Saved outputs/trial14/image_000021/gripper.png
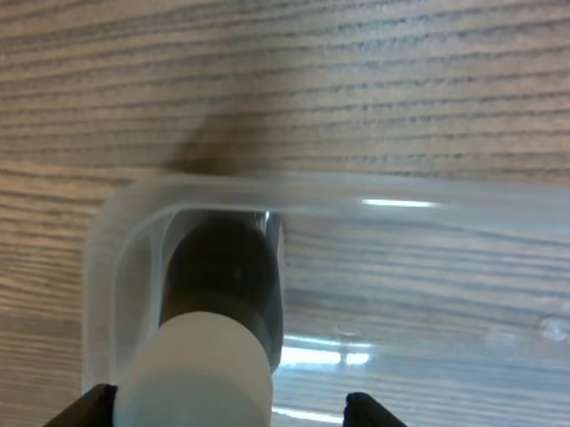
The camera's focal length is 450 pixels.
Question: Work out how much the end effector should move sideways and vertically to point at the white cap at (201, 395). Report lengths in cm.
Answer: 0.4 centimeters left / 1.6 centimeters up

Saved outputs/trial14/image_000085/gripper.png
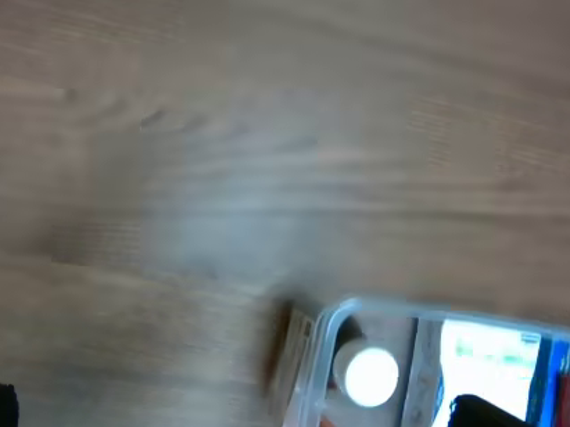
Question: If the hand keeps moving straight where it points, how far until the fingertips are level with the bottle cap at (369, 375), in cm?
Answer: approx. 11.2 centimeters

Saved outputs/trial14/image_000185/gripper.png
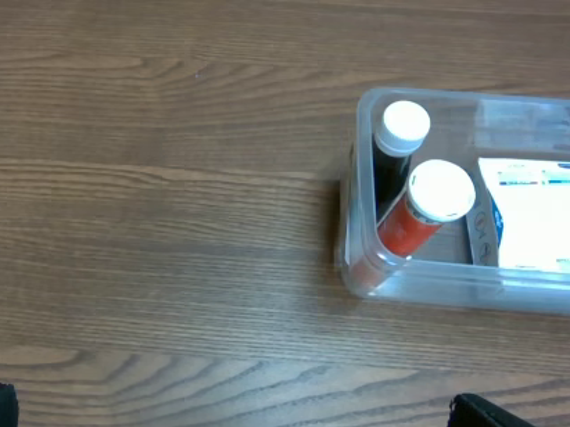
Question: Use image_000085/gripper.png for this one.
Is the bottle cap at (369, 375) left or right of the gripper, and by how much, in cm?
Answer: 7.3 centimeters right

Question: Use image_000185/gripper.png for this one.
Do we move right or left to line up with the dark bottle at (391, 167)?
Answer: right

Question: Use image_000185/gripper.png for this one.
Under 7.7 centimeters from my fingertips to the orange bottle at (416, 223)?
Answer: no

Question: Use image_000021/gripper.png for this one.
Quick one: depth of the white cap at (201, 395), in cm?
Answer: approx. 7.7 centimeters

